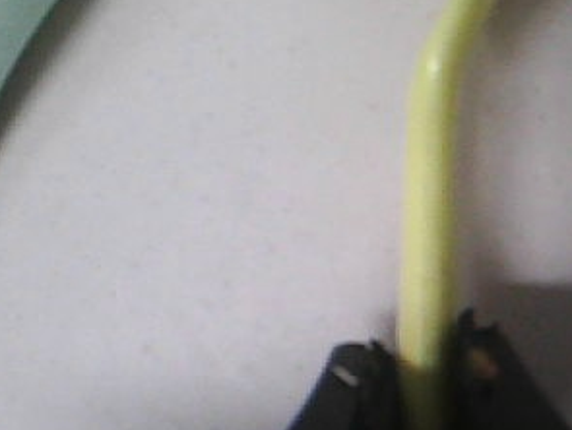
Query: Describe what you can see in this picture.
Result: A thin, pale yellow rod-like object runs up the right side of a whitish, lightly speckled surface. Its lower end is between the dark fingers of a gripper at the bottom edge. Part of a green object shows in the top left corner, and the picture is blurry.
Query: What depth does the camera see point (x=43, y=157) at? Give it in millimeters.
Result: approx. 153 mm
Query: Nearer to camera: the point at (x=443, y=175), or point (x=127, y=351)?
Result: the point at (x=443, y=175)
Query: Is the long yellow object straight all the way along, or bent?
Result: Bent near the top
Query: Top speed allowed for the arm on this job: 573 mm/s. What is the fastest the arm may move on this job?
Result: The arm may move at up to 573 mm/s.
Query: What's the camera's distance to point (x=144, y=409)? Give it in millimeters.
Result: approx. 149 mm
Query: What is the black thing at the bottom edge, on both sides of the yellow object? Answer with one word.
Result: Gripper
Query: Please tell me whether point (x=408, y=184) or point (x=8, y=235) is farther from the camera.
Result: point (x=8, y=235)
